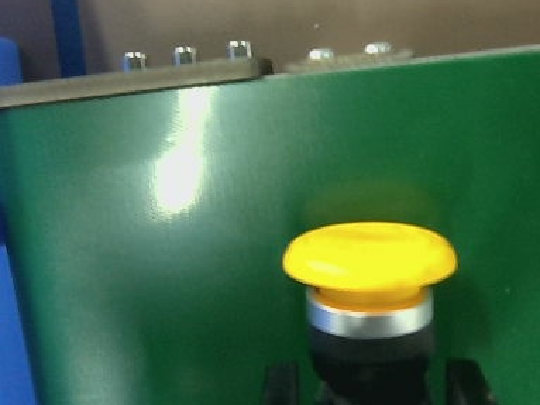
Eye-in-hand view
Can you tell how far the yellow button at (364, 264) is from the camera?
140mm
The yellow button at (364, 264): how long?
39mm
